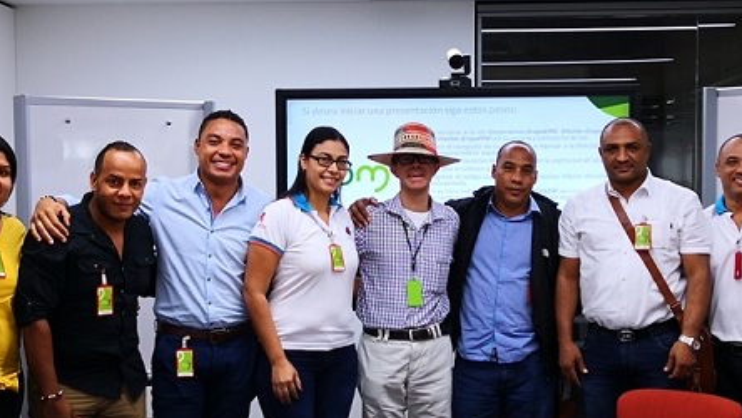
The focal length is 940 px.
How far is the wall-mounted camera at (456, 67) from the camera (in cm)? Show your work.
Edge pixels: (455, 48), (455, 87)
Physical size ≈ 22.8 cm
Size in pixels = 87 − 48 = 39 px
Distance = focal length × physical size ÷ size in pixels = 940 × 22.8 ÷ 39 = 549.5 cm
